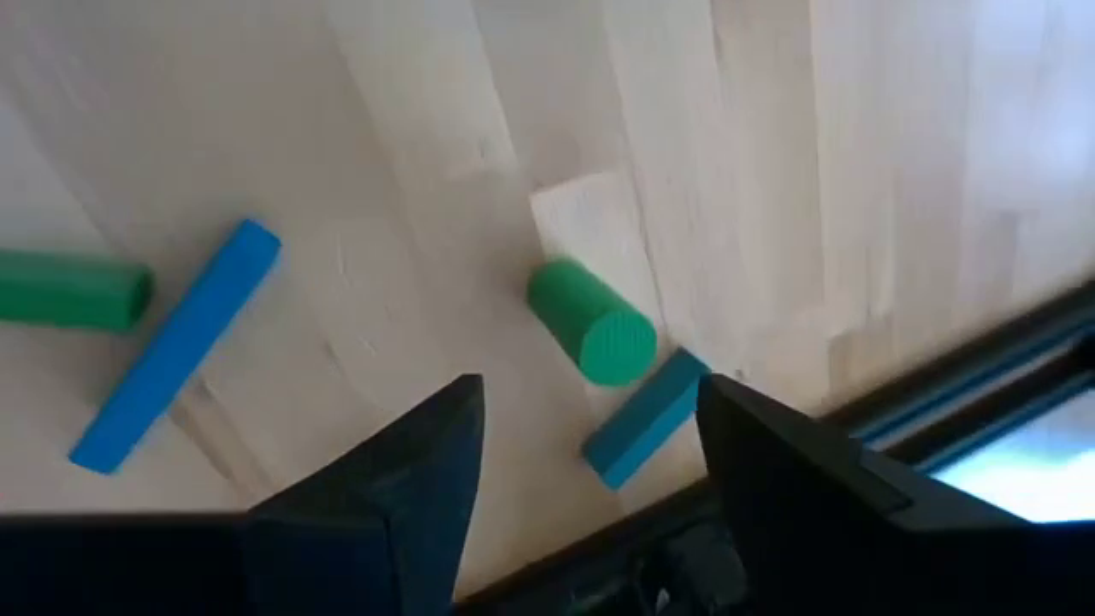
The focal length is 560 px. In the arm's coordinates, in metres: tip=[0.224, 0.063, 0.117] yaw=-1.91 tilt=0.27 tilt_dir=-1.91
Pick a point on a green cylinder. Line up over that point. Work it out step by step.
Green cylinder: at (589, 322)
Going straight down, the gripper lands at: (489, 246)
Offset right in the picture ≈ 0.024 m
Offset up in the picture ≈ -0.015 m
Picture right, in the arm's axes = (cos(yaw), sin(yaw)) = (cos(-1.91), sin(-1.91)) = (-0.333, -0.943)
Picture up, in the arm's axes = (-sin(yaw), cos(yaw)) = (0.943, -0.333)
Move = offset right * picture right + offset up * picture up = 0.024 * (-0.333, -0.943) + (-0.015) * (0.943, -0.333) = (-0.022, -0.018) m
Goal = tip + move = (0.224, 0.063) + (-0.022, -0.018) = (0.202, 0.045) m
Length of the move = sqrt((-0.022)^2 + (-0.018)^2) = 0.028 m
Lined up before moving (within 0.02 m)? 0.028 >= 0.02, so no
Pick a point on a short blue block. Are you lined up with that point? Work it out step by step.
Short blue block: at (647, 416)
Going straight down, the gripper lands at: (489, 246)
Offset right in the picture ≈ 0.071 m
Offset up in the picture ≈ -0.084 m
Picture right, in the arm's axes = (cos(yaw), sin(yaw)) = (cos(-1.91), sin(-1.91)) = (-0.333, -0.943)
Picture up, in the arm's axes = (-sin(yaw), cos(yaw)) = (0.943, -0.333)
Move = offset right * picture right + offset up * picture up = 0.071 * (-0.333, -0.943) + (-0.084) * (0.943, -0.333) = (-0.103, -0.039) m
Goal = tip + move = (0.224, 0.063) + (-0.103, -0.039) = (0.121, 0.024) m
Length of the move = sqrt((-0.103)^2 + (-0.039)^2) = 0.110 m
Lined up (within 0.02 m)? 0.110 >= 0.02, so no
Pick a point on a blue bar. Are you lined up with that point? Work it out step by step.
Blue bar: at (171, 370)
Going straight down, the gripper lands at: (489, 246)
Offset right in the picture ≈ -0.107 m
Offset up in the picture ≈ -0.024 m
Picture right, in the arm's axes = (cos(yaw), sin(yaw)) = (cos(-1.91), sin(-1.91)) = (-0.333, -0.943)
Picture up, in the arm's axes = (-sin(yaw), cos(yaw)) = (0.943, -0.333)
Move = offset right * picture right + offset up * picture up = -0.107 * (-0.333, -0.943) + (-0.024) * (0.943, -0.333) = (0.013, 0.109) m
Goal = tip + move = (0.224, 0.063) + (0.013, 0.109) = (0.237, 0.172) m
Length of the move = sqrt(0.013^2 + 0.109^2) = 0.110 m
Lined up (within 0.02 m)? 0.110 >= 0.02, so no
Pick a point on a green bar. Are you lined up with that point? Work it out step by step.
Green bar: at (71, 286)
Going straight down, the gripper lands at: (489, 246)
Offset right in the picture ≈ -0.131 m
Offset up in the picture ≈ 0.004 m
Picture right, in the arm's axes = (cos(yaw), sin(yaw)) = (cos(-1.91), sin(-1.91)) = (-0.333, -0.943)
Picture up, in the arm's axes = (-sin(yaw), cos(yaw)) = (0.943, -0.333)
Move = offset right * picture right + offset up * picture up = -0.131 * (-0.333, -0.943) + 0.004 * (0.943, -0.333) = (0.047, 0.122) m
Goal = tip + move = (0.224, 0.063) + (0.047, 0.122) = (0.271, 0.185) m
Length of the move = sqrt(0.047^2 + 0.122^2) = 0.131 m
Lined up (within 0.02 m)? 0.131 >= 0.02, so no
